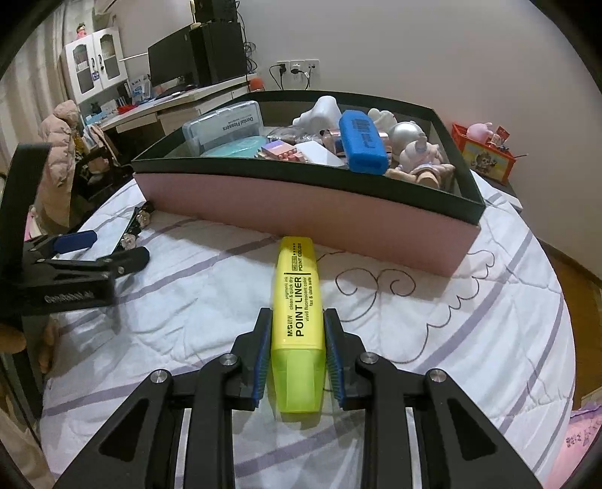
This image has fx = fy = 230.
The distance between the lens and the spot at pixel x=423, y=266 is 13.3 cm.
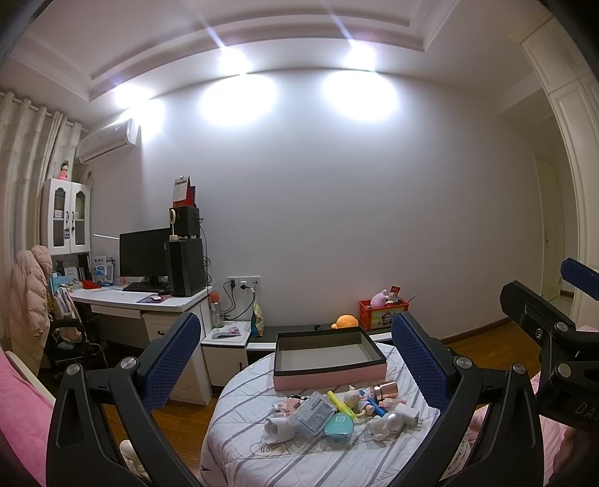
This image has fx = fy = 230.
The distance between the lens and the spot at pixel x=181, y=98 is 163.9 cm.
